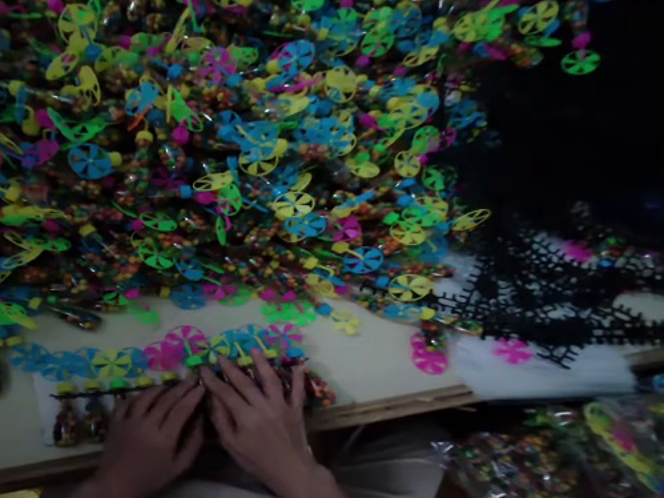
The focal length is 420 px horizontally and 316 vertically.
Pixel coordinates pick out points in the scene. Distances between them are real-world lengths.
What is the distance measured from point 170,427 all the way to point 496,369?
0.422m

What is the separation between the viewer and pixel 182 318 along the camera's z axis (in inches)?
18.19

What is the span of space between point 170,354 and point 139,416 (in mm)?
112

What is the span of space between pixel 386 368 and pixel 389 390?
0.034 m

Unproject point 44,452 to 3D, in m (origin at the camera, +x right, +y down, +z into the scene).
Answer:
(-0.289, 0.278, 0.339)

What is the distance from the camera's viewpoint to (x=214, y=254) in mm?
508

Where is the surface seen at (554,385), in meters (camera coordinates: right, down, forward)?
(0.261, 0.225, 0.605)

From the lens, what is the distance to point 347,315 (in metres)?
0.549

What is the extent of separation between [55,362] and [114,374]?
2.58 inches

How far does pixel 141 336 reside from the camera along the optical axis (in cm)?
43.0

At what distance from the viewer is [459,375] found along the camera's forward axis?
560 millimetres

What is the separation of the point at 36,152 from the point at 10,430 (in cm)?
38.5

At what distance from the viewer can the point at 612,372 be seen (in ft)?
2.136

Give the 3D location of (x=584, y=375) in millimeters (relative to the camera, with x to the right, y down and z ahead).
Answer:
(299, 214, 628)

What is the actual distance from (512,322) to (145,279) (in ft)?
1.550

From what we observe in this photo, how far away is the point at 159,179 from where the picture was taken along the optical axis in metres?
0.457

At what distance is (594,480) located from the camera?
1.917 feet

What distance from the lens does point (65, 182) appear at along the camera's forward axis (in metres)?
0.401
